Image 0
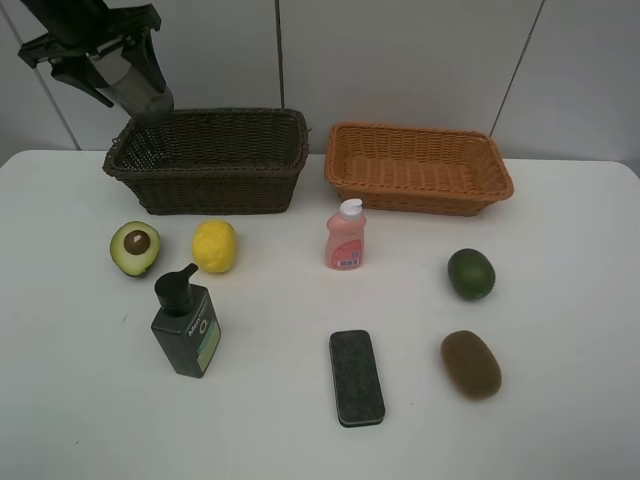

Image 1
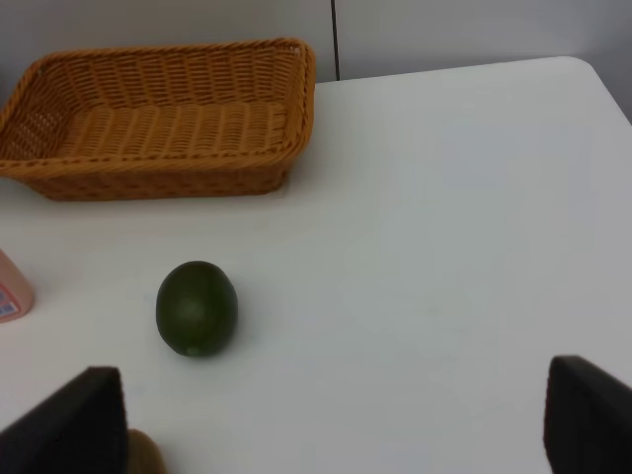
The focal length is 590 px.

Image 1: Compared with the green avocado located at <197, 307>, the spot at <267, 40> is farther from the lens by 19.3 centimetres.
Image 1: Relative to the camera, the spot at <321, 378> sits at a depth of 41.6 centimetres.
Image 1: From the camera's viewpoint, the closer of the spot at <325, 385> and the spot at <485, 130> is the spot at <325, 385>.
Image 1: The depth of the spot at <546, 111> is 59.5 centimetres.
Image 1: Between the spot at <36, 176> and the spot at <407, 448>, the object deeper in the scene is the spot at <36, 176>.
